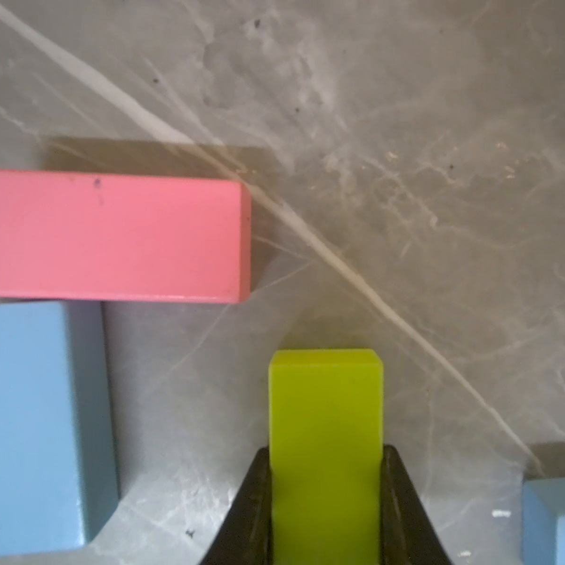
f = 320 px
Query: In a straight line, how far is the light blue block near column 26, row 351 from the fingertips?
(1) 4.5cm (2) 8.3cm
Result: 2
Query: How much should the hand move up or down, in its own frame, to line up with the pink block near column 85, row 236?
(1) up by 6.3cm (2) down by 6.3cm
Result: 1
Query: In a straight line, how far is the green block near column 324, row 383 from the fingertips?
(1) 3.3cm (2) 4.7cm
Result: 1
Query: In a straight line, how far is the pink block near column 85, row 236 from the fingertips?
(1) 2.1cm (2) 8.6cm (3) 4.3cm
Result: 2
